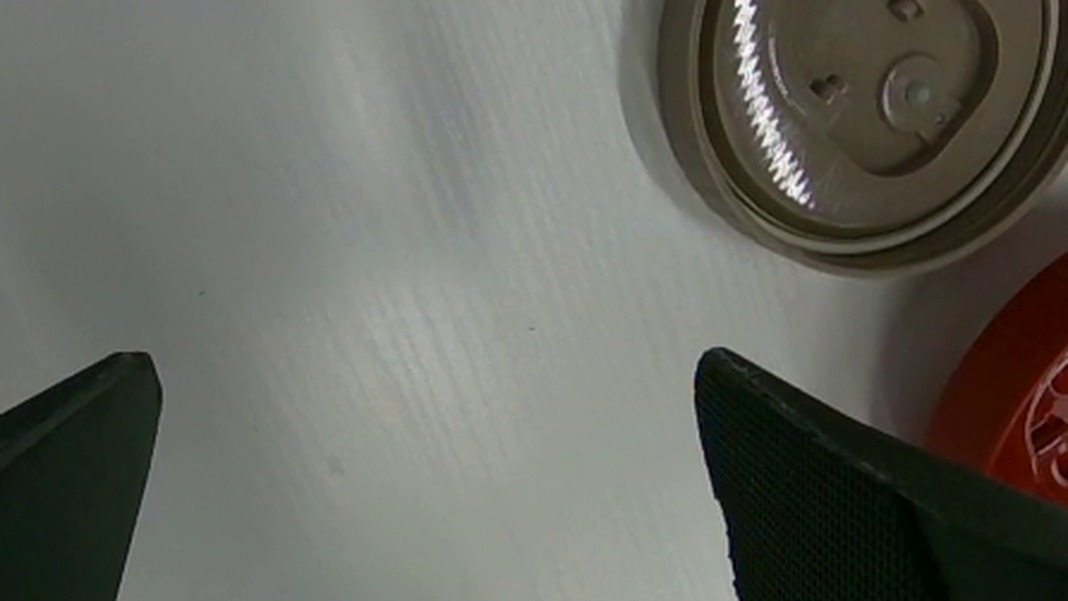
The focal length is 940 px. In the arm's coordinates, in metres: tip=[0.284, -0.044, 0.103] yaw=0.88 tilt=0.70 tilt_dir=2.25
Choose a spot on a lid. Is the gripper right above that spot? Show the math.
Lid: pixel (887, 25)
Where the gripper would land: (366, 268)
Gap right in the image: about 0.134 m
Gap up in the image: about 0.059 m
Image right, in the arm's axes = (cos(yaw), sin(yaw)) = (cos(0.88), sin(0.88)) = (0.637, 0.771)
Image up, in the arm's axes = (-sin(yaw), cos(yaw)) = (-0.771, 0.637)
Move = gap right * image right + gap up * image up = 0.134 * (0.637, 0.771) + 0.059 * (-0.771, 0.637) = (0.040, 0.141) m
Target = tip + move = (0.284, -0.044) + (0.040, 0.141) = (0.324, 0.097) m
Distance to move = sqrt(0.040^2 + 0.141^2) = 0.147 m
Lined up (within 0.02 m)? 0.147 >= 0.02, so no
